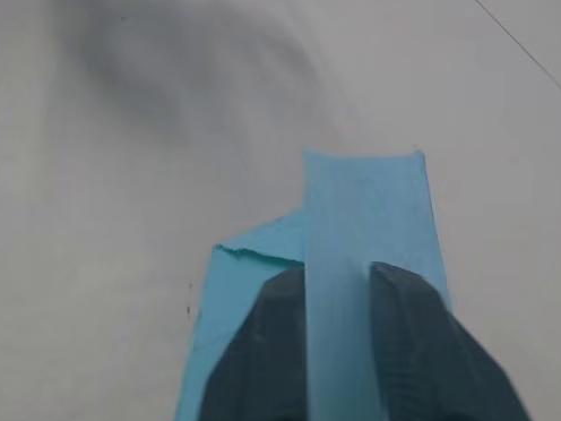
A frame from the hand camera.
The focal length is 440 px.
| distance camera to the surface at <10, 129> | 16.5 centimetres |
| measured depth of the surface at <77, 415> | 10.9 centimetres |
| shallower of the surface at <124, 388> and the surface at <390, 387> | The surface at <390, 387> |
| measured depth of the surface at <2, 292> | 12.6 centimetres |
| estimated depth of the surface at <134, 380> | 11.7 centimetres |
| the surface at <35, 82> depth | 18.2 centimetres |
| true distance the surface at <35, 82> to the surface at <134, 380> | 13.0 centimetres |
